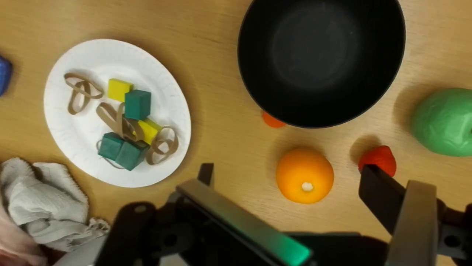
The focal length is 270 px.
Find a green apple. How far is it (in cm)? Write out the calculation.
Position in the image: (444, 122)
Edges: (441, 90), (441, 154)
Span in pixels = 154 − 90 = 64 px
Physical span ≈ 7.5 cm
Distance from the camera = focal length × physical span ÷ span in pixels = 270 × 7.5 ÷ 64 = 31.6 cm
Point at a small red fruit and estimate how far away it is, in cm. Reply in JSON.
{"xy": [381, 157], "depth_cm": 35.4}
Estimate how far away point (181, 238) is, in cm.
10.9
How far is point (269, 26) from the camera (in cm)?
34.0
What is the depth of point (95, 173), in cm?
46.4
